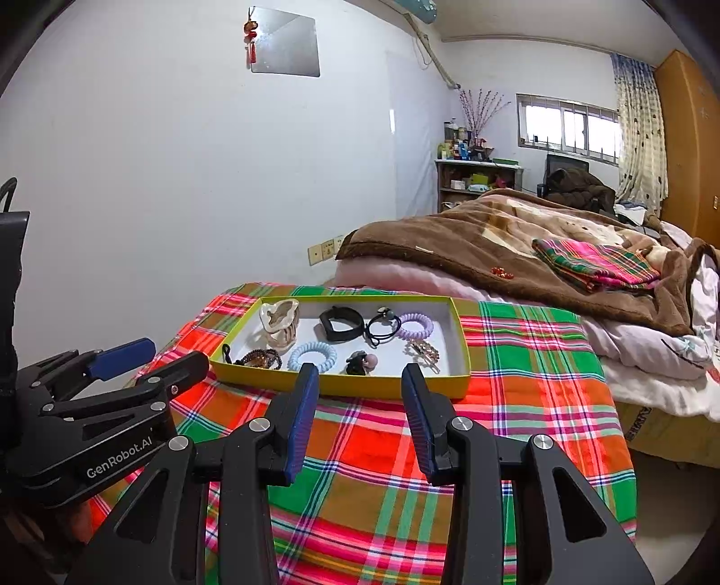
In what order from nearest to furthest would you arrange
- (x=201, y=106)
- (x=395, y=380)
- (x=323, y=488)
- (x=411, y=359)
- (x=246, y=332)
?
(x=323, y=488) → (x=395, y=380) → (x=411, y=359) → (x=246, y=332) → (x=201, y=106)

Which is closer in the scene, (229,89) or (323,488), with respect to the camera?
(323,488)

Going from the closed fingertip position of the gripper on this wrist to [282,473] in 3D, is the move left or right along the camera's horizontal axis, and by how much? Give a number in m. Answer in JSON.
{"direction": "left", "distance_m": 0.022}

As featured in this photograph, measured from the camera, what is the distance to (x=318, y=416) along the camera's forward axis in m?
0.248

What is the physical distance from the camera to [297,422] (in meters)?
0.081

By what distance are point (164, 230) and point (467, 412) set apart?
1.004 m

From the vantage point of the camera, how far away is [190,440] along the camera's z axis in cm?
6.5

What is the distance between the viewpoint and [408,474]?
188 millimetres

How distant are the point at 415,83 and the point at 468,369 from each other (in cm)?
225.8

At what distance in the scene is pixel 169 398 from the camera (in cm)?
11.2

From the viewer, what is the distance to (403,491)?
0.572ft

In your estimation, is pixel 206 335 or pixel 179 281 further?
pixel 179 281

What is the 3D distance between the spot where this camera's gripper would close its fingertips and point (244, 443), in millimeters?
71

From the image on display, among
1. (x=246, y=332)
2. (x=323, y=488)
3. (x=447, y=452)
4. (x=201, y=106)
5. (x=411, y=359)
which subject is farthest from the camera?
(x=201, y=106)

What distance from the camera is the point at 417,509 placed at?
159 mm

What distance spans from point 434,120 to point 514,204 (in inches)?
55.33

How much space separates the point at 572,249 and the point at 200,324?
0.946 metres

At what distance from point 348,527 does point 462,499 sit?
157 millimetres

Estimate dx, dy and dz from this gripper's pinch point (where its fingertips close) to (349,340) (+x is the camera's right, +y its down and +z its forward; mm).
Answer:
(-11, 11, 217)

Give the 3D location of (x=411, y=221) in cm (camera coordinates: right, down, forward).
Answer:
(14.4, -21.5, 70.0)

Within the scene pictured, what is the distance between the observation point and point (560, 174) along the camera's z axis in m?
1.596

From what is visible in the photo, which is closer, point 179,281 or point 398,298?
point 398,298

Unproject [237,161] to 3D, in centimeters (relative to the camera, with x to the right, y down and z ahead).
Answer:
(-46.6, -55.0, 90.7)

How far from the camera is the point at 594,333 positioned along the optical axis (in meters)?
0.379

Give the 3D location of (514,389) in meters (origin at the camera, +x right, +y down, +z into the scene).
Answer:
(0.163, 0.090, 0.245)

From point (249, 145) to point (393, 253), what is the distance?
2.628 ft

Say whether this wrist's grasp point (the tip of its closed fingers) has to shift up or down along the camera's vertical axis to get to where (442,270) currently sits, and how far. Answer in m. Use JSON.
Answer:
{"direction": "up", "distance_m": 0.102}
